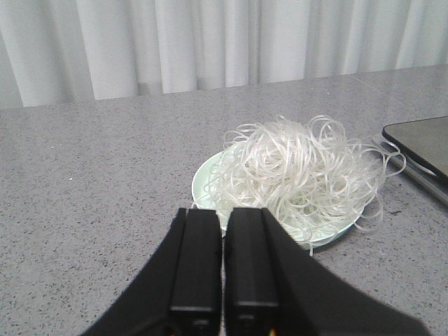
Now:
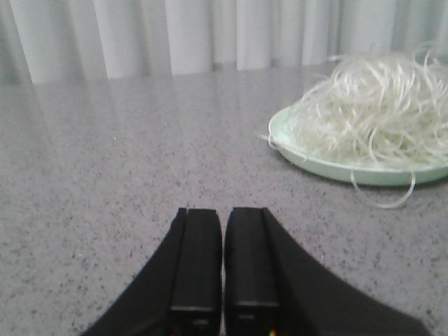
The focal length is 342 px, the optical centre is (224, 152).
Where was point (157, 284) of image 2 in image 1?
on the gripper
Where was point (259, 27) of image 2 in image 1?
[182, 53]
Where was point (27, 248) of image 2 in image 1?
out of view
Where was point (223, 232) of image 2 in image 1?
hidden
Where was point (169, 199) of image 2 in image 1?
[93, 285]
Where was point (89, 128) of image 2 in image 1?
[5, 186]
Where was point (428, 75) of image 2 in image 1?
[322, 151]
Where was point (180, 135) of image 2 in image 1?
[105, 193]
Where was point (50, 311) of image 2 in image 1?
out of view
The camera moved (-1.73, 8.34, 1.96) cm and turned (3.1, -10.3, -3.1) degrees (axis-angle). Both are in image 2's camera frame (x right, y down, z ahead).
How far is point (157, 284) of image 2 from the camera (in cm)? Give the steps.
Match in image 1: it moves with the camera, so can't triangulate
Depth ~ 7.5 cm
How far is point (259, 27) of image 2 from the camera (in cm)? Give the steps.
Match in image 1: (182, 53)
Lens distortion: small
With the camera's turn undone = (182, 53) rotated by (-3.1, 10.3, 3.1) degrees = (249, 73)
Shift in y = 73 - 27 = 46 px
Pixels from centre = 73 - 152 = -79 px
Depth = (focal length * move down - pixels from centre * move ahead) / shift = (342 * 8.34 - (-79) * 1.96) / 46 = (2852.28 - (-154.84)) / 46 = 3007.12 / 46 = 65.4 cm
